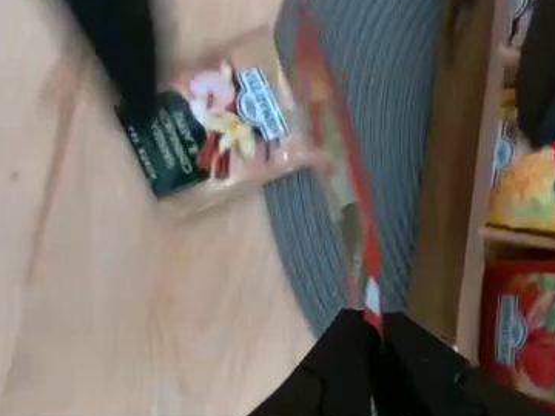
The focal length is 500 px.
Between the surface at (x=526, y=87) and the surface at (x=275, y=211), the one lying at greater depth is the surface at (x=275, y=211).
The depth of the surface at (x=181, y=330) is 22.1 cm.
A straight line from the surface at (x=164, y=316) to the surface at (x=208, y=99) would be 9.7 cm long.
